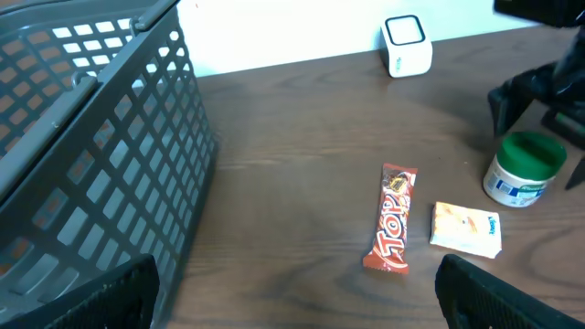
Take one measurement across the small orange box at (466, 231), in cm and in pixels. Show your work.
True size ≈ 5.6 cm
Opposite edges: (463, 251), (471, 208)
Size in the image = sqrt((471 - 463)^2 + (251 - 208)^2) = 44 px
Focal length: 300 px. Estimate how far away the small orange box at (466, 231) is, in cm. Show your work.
Depth = focal length * true size / size in the image = 300 * 5.6 / 44 = 38.2 cm
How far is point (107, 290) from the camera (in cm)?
7.5
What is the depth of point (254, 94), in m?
0.683
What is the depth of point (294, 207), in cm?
45.4
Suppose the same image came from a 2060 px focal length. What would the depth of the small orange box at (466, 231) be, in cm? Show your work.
Depth = focal length * true size / size in the image = 2060 * 5.6 / 44 = 262.2 cm
